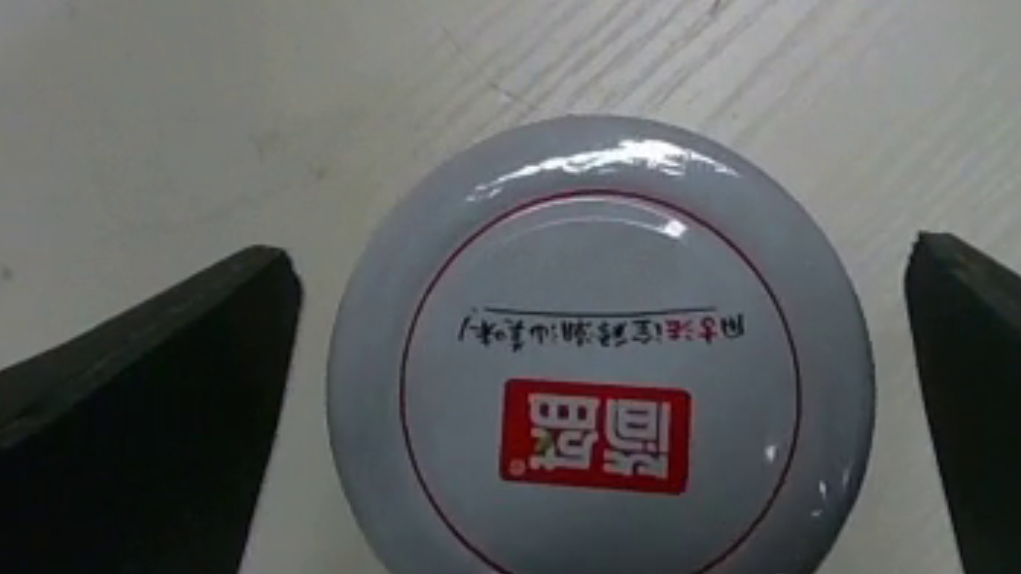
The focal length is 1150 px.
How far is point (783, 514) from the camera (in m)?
0.12
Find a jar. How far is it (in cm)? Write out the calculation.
Position in the image: (599, 394)
Edge pixels: (328, 394), (873, 394)
Size in the image = 873 − 328 = 545 px
Physical size ≈ 6.0 cm
Depth = focal length × physical size ÷ size in the image = 1150 × 6.0 ÷ 545 = 12.7 cm
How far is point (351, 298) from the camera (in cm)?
13.0
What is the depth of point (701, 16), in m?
0.23
